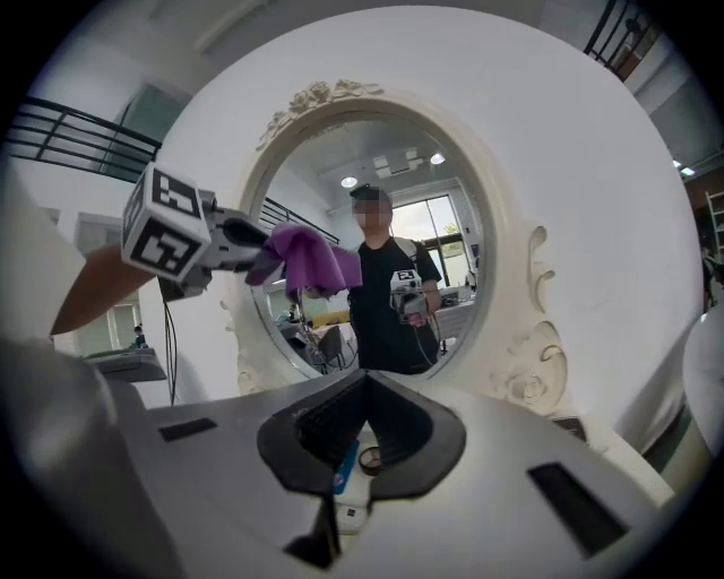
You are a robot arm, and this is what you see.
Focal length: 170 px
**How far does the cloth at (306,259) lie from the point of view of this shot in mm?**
222 millimeters

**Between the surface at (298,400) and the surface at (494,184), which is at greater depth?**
the surface at (494,184)

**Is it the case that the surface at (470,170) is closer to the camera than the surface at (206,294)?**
yep

